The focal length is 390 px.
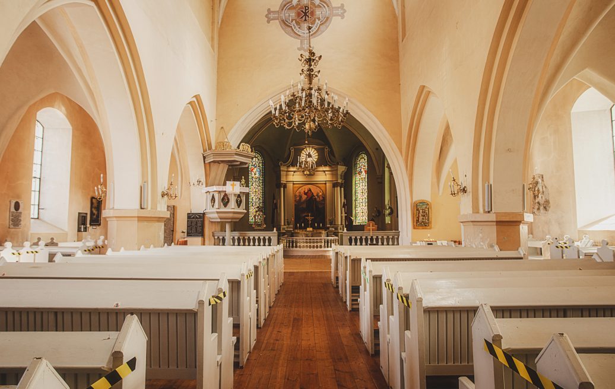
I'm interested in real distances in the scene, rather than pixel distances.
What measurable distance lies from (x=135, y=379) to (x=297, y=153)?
17.8m

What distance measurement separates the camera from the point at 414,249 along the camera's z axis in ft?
18.8

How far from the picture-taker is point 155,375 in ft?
7.20

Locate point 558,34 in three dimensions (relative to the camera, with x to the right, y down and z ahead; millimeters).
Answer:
(3432, -2192, 5355)

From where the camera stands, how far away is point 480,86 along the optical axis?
621 centimetres

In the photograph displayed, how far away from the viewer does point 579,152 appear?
10.4 meters

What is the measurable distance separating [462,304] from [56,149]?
36.1 ft

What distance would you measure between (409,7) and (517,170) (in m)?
6.21

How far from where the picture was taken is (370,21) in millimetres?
11531

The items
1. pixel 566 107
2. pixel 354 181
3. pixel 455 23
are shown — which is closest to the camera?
pixel 455 23

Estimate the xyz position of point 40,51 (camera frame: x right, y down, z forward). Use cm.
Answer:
(-545, -293, 801)

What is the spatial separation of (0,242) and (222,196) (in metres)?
4.86

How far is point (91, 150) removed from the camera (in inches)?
433

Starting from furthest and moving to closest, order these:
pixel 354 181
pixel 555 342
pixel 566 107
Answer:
1. pixel 354 181
2. pixel 566 107
3. pixel 555 342

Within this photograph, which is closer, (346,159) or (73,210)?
(73,210)

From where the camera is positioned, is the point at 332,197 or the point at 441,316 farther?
the point at 332,197

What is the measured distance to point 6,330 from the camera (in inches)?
87.0

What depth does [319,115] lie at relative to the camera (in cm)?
778

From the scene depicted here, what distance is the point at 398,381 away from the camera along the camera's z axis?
8.29 feet

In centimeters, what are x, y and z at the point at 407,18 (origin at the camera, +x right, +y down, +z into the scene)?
(271, -479, 1064)

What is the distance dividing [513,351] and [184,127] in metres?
10.2

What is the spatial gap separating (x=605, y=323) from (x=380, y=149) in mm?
15603

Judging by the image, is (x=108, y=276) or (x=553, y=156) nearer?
(x=108, y=276)
